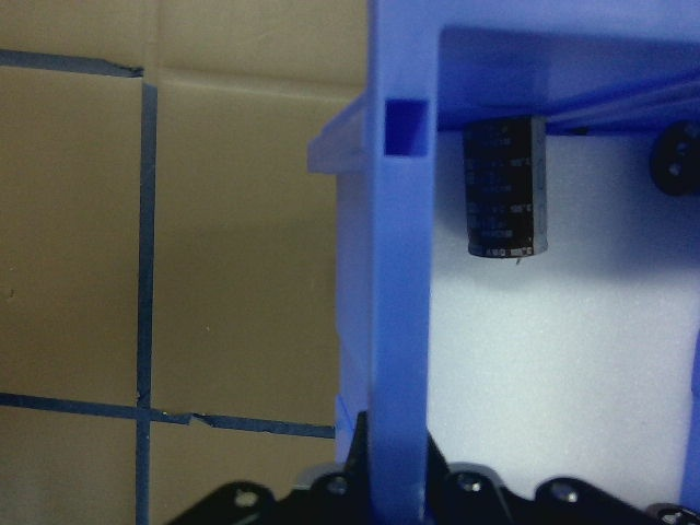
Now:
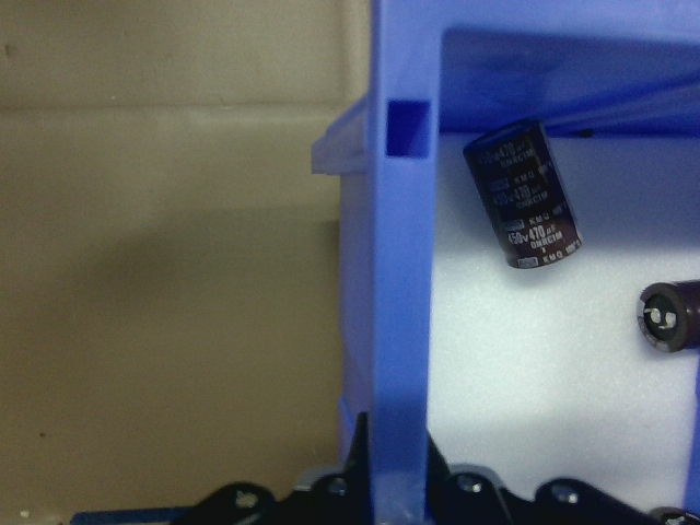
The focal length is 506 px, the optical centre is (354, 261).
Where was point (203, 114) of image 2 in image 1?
out of view
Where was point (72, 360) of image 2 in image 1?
out of view
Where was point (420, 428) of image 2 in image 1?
moved
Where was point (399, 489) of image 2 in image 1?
moved
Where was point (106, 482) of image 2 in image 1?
out of view
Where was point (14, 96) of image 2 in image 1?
out of view
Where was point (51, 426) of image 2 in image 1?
out of view
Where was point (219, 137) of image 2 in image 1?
out of view
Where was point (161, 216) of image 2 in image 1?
out of view
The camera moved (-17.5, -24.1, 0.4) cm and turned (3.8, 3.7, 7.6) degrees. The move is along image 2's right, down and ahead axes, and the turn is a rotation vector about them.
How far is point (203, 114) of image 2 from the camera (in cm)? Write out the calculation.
Match in image 1: out of view, so can't triangulate
Estimated depth ~ 28.6 cm
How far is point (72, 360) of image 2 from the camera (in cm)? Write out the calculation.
Match in image 1: out of view, so can't triangulate
Estimated depth ~ 29.6 cm
